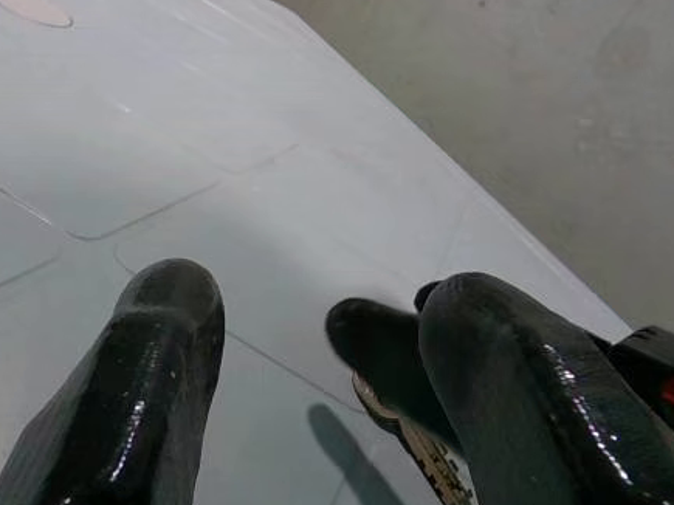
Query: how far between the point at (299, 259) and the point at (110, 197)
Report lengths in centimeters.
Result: 8.5
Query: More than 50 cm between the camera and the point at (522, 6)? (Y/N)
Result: Y
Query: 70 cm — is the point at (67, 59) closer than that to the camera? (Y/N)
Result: Y
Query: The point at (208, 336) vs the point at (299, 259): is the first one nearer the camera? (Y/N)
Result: Y
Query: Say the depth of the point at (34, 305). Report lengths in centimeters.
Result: 16.3
